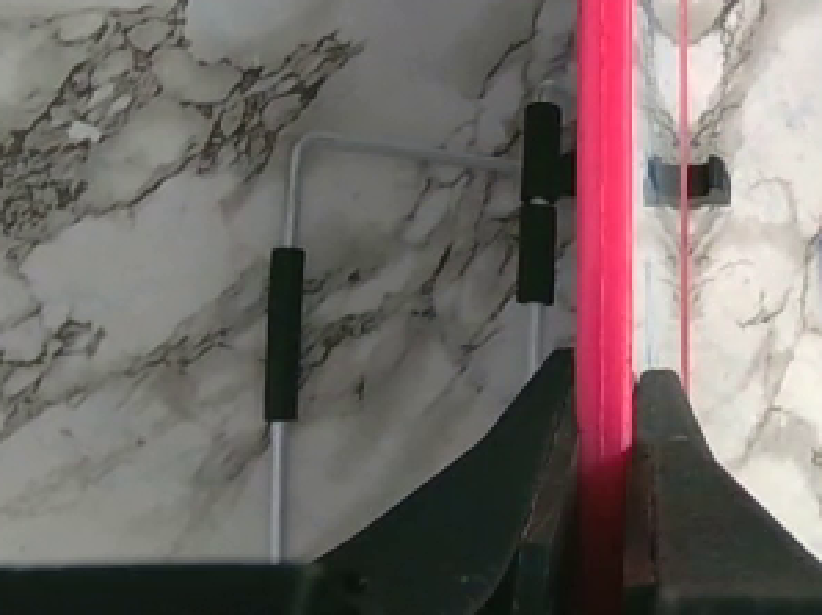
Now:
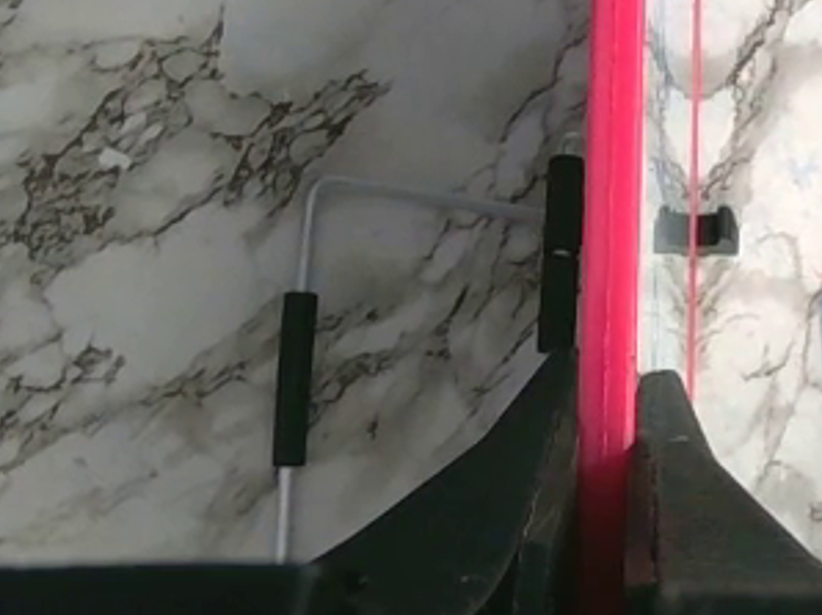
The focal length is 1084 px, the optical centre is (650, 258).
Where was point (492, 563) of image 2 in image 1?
on the gripper
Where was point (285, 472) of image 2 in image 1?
[277, 429]
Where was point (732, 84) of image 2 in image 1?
[719, 28]
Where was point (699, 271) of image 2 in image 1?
[691, 221]
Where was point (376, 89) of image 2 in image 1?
[349, 50]
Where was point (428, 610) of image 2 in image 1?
on the gripper
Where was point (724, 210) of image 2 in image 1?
[714, 160]
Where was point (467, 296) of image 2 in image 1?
[451, 254]
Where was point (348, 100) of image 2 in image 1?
[321, 62]
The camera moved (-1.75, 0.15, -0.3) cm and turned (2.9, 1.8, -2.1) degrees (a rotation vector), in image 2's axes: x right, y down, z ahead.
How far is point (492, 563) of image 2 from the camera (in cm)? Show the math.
Same point in image 1: it moves with the camera, so can't triangulate
Depth by eye: about 7.9 cm
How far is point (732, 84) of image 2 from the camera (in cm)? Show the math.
Same point in image 1: (719, 28)
Lens distortion: small
Corrected for the turn = (719, 28) rotated by (-2.9, -1.8, 2.1) degrees = (692, 87)
Disparity in x = 692 - 732 = -40 px
Pixels from centre = 692 - 650 = 42 px
Depth = (focal length * move right - pixels from centre * move ahead) / disparity = (1084 * (-1.75) - 42 * (-0.3)) / (-40) = (-1897 - (-12.6)) / (-40) = -1884.4 / (-40) = 47.1 cm
